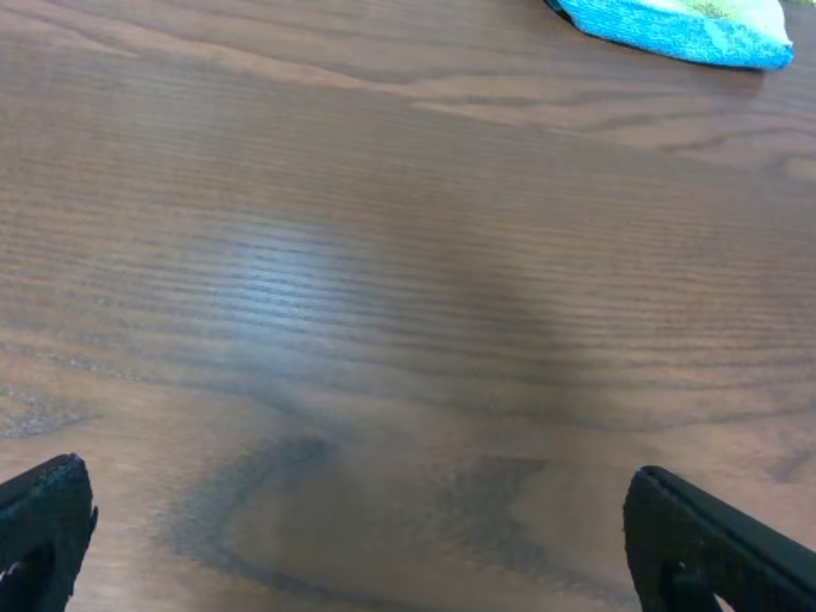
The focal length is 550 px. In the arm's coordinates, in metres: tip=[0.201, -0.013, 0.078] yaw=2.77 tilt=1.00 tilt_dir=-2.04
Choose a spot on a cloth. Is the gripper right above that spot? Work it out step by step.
Cloth: pixel (726, 33)
Where the gripper would land: (308, 570)
Gap right in the image ≈ 0.247 m
Gap up in the image ≈ 0.312 m
Image right, in the arm's axes = (cos(yaw), sin(yaw)) = (cos(2.77), sin(2.77)) = (-0.932, 0.363)
Image up, in the arm's axes = (-sin(yaw), cos(yaw)) = (-0.363, -0.932)
Move = gap right * image right + gap up * image up = 0.247 * (-0.932, 0.363) + 0.312 * (-0.363, -0.932) = (-0.343, -0.201) m
Target = tip + move = (0.201, -0.013) + (-0.343, -0.201) = (-0.142, -0.214) m
Distance to move = sqrt((-0.343)^2 + (-0.201)^2) = 0.398 m
Lined up (within 0.02 m)? 0.398 >= 0.02, so no
